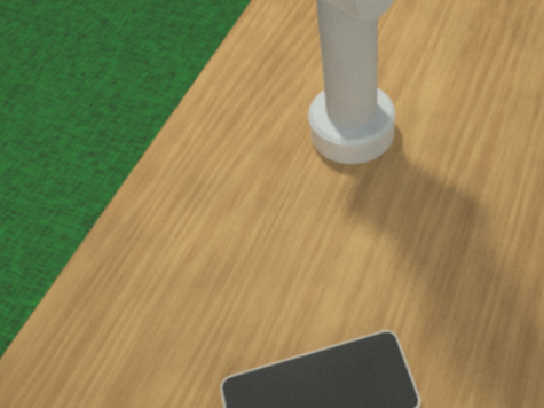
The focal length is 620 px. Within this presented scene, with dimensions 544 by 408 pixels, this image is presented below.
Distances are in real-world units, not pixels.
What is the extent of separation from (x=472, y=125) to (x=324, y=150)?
0.519 ft

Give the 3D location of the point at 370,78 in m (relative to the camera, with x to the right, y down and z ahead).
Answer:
(0.089, -0.113, 0.555)

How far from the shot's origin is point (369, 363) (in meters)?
0.485

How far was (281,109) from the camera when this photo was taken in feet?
2.210

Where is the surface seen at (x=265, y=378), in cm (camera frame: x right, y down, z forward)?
(-0.5, 13.9, 49.1)

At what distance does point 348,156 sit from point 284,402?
247mm

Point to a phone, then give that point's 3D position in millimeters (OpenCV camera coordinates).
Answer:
[317, 397], at (36, 150, 475)

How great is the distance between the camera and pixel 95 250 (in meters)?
0.596

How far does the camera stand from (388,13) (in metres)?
0.746

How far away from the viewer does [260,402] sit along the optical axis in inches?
18.88

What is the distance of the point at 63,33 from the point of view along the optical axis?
1791 mm

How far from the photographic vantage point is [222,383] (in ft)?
1.620

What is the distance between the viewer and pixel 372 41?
1.724 feet
